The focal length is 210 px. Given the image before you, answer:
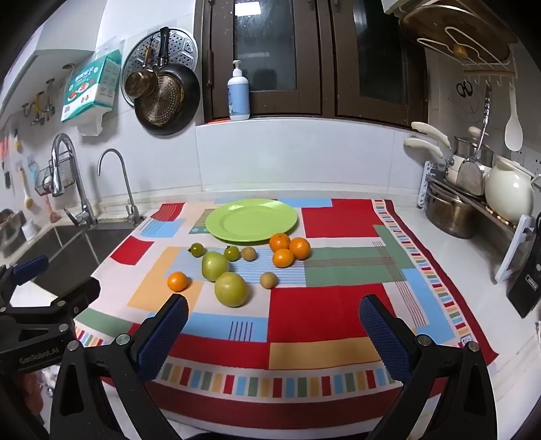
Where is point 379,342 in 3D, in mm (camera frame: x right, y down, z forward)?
(49, 50, 77)

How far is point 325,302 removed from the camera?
28.9cm

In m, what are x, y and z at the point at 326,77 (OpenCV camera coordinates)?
(0.159, -0.466, 0.483)

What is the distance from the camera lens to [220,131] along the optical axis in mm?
523

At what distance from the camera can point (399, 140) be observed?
50.4cm

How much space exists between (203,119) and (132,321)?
0.576 m

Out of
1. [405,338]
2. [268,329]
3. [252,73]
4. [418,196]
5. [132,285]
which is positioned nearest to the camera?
[405,338]

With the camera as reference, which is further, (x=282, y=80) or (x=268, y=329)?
(x=282, y=80)

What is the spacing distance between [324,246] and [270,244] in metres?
0.112

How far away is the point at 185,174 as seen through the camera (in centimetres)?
59.0

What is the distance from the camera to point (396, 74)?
1.461 feet

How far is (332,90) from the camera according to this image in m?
0.504

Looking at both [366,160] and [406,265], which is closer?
[406,265]

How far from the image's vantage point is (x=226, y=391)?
0.574 ft

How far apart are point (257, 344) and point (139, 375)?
20.8 centimetres

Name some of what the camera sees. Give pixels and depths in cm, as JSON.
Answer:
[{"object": "lone orange", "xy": [177, 281], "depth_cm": 30.1}, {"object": "patterned cloth", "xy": [338, 298], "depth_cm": 29.3}]

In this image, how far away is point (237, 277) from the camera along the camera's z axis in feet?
0.919

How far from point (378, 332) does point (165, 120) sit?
2.079ft
